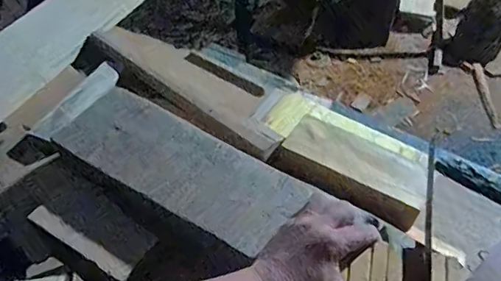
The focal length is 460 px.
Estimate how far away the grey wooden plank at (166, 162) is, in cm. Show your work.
Edge pixels: (71, 122), (276, 232)
Real size ≈ 27.0 cm
Apparent size = √((276 − 71)² + (232 − 122)²) = 233 px
Distance = focal length × real size ÷ apparent size = 460 × 27.0 ÷ 233 = 53.3 cm
